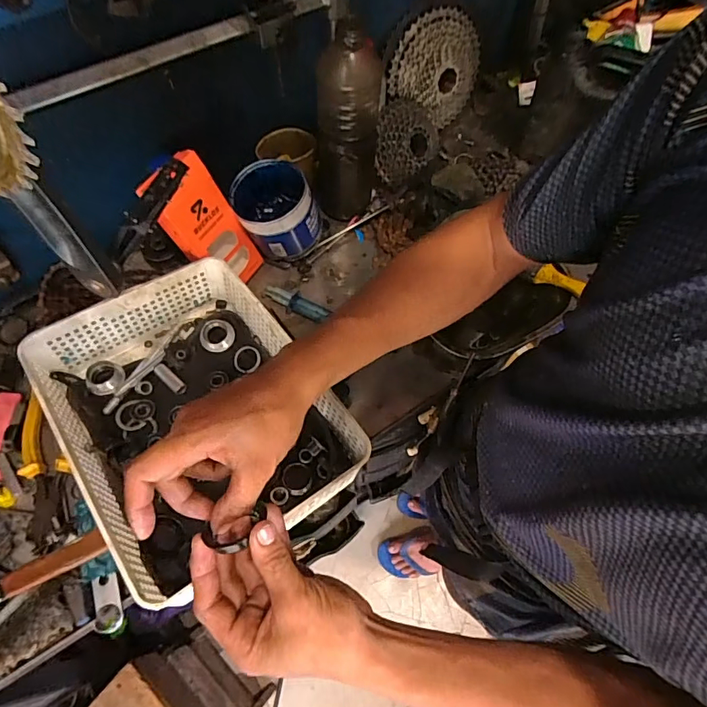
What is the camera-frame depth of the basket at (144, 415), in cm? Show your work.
Edges: (53, 324), (191, 600)
Physical size across the view ≈ 34.7 cm
Apparent size = √((191 - 53)² + (600 - 324)²) = 309 px
Focal length ≈ 460 px
Depth = focal length · physical size / apparent size = 460 · 34.7 / 309 = 51.7 cm
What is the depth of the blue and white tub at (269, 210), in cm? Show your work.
Edges: (250, 164), (304, 256)
Physical size across the view ≈ 15.0 cm
Apparent size = √((304 - 250)² + (256 - 164)²) = 107 px
Depth = focal length · physical size / apparent size = 460 · 15.0 / 107 = 64.5 cm
